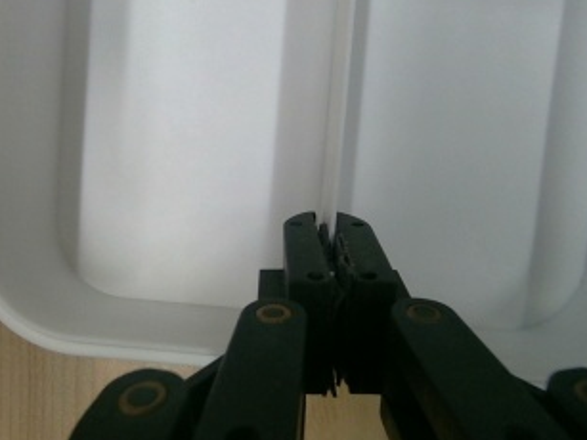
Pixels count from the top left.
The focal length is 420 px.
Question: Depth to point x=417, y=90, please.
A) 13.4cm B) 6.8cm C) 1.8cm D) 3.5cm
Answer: A) 13.4cm

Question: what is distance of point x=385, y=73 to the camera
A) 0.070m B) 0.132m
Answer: B) 0.132m

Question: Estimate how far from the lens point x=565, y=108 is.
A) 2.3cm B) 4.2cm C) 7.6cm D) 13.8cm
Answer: D) 13.8cm

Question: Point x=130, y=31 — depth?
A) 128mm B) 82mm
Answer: A) 128mm

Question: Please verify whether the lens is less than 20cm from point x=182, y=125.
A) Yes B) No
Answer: A) Yes

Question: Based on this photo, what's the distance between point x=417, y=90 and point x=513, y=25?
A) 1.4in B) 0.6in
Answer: A) 1.4in

